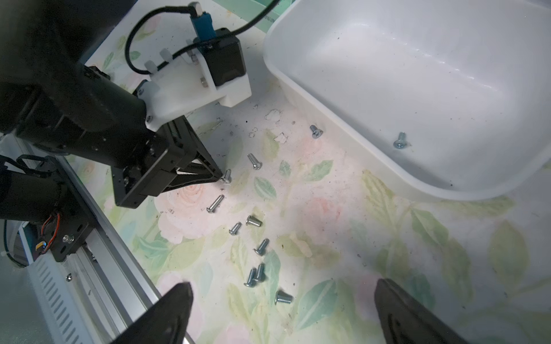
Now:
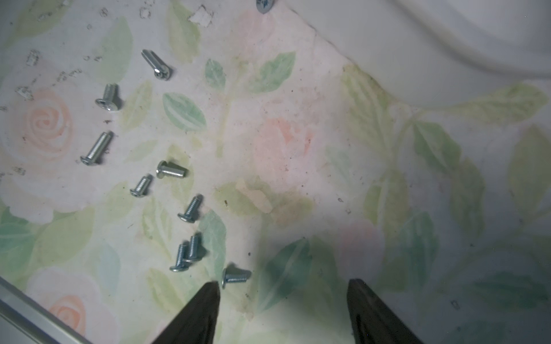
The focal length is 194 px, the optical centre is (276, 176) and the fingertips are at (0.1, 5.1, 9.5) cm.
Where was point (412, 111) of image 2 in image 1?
[409, 202]
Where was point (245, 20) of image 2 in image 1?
[305, 141]
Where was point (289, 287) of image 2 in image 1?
[320, 315]
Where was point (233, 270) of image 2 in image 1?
[282, 293]
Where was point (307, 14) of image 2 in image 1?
[339, 142]
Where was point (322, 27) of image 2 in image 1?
[347, 150]
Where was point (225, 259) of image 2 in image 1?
[278, 285]
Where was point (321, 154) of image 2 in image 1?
[346, 223]
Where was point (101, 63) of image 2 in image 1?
[224, 158]
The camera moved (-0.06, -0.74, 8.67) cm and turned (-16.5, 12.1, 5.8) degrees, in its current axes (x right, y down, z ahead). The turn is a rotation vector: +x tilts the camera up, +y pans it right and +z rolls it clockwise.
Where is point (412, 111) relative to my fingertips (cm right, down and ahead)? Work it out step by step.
Same point in image 1: (409, 202)
Lens distortion: small
With the camera's turn undone = (409, 202) rotated by (16.5, -12.1, -5.8) degrees = (356, 135)
Disparity in x = 356 − 412 = -56 px
Pixels from centre = 356 − 276 = 80 px
Depth = (focal length × move right − pixels from centre × move ahead) ÷ disparity = (194 × (-0.06) − 80 × 8.67) ÷ (-56) = (-11.64 − 693.6) ÷ (-56) = -705.24 ÷ (-56) = 12.6 cm
Right of the camera ≈ 8.8 cm
Down from the camera ≈ -4.0 cm
From the fingertips = (right, down, depth) − fingertips = (8.8, -4.0, 12.6) − (0.1, 5.1, 9.5) = (8.7, -9.1, 3.1) cm
Between the fingers? no
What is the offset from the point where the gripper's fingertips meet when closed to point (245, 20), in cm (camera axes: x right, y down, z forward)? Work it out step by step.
Same point in image 1: (305, 141)
Lens distortion: small, but non-square pixels can throw off triangulation
Depth ≈ 13.5 cm
Right of the camera ≈ -2.2 cm
Down from the camera ≈ -10.2 cm
From the fingertips = (right, down, depth) − fingertips = (-2.2, -10.2, 13.5) − (0.1, 5.1, 9.5) = (-2.3, -15.3, 4.0) cm
Between the fingers? no
